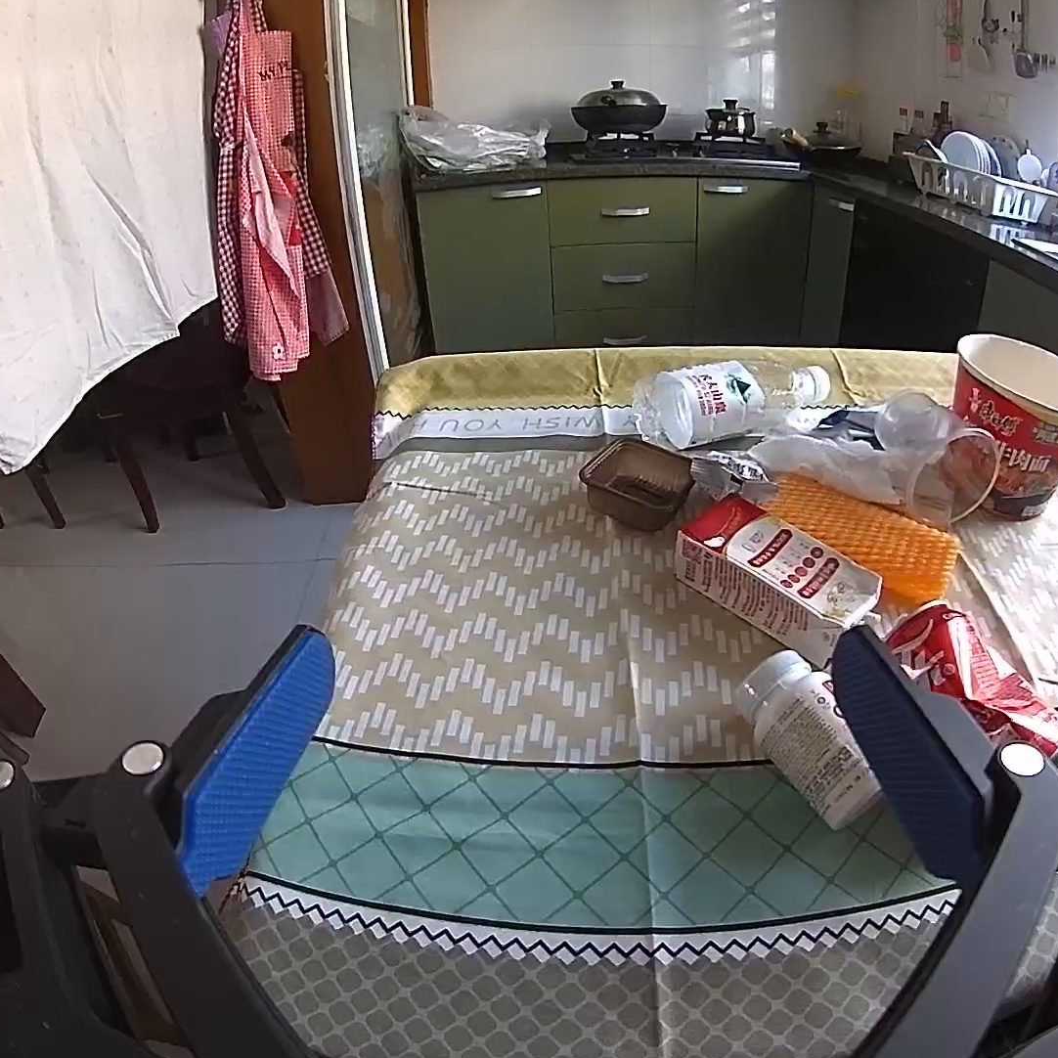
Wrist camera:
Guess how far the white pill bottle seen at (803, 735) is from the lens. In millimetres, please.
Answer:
225
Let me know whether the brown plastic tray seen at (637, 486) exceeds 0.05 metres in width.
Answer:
Yes
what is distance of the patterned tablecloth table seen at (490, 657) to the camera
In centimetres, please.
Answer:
31.6
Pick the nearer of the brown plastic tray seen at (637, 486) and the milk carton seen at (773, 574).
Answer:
milk carton
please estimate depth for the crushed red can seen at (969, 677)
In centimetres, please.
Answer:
21.5
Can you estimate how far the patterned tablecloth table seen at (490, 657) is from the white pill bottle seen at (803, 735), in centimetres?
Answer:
17.1
